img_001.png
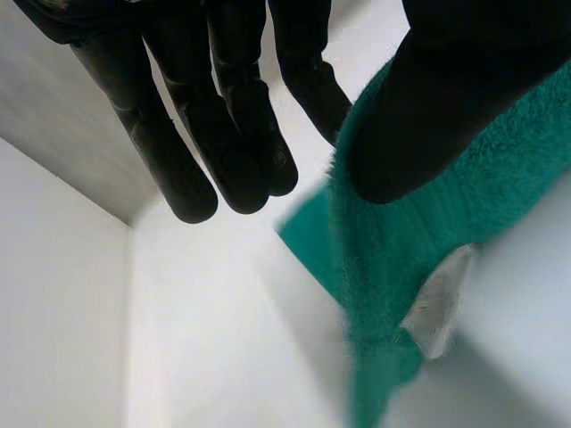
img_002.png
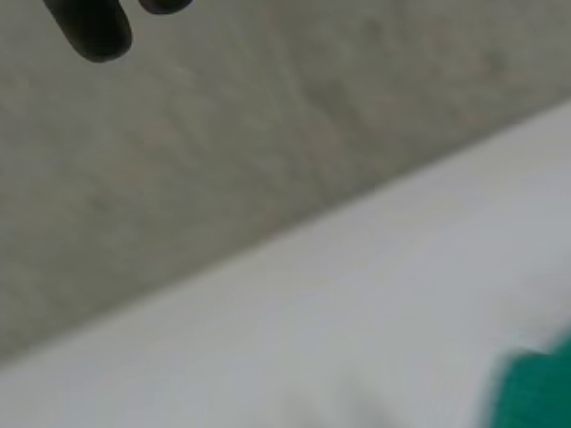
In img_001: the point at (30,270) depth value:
46.0 cm
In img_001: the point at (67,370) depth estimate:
40.3 cm
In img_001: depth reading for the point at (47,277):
47.3 cm
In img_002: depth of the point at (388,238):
57.0 cm
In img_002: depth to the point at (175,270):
69.0 cm
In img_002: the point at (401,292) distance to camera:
46.5 cm
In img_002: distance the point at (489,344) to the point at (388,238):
21.2 cm
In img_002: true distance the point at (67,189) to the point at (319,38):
26.9 cm
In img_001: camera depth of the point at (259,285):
39.8 cm
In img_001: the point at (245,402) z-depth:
32.2 cm
